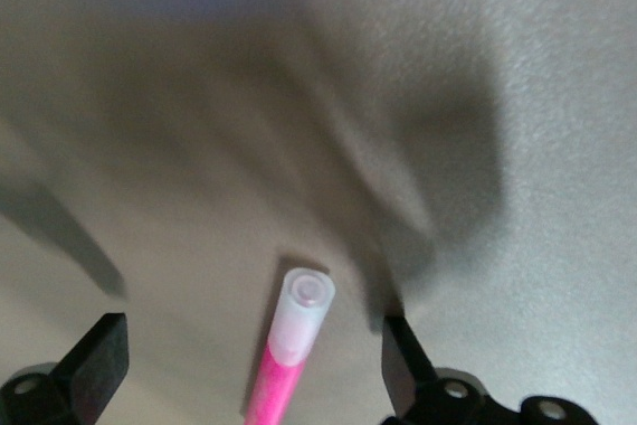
**Operator here: in the gripper camera, should I jog up or down to aim at the pink marker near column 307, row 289?**
up

**The gripper needs to line up with the pink marker; what side-to-side move does that take (inches)?**
0.7 inches to the right

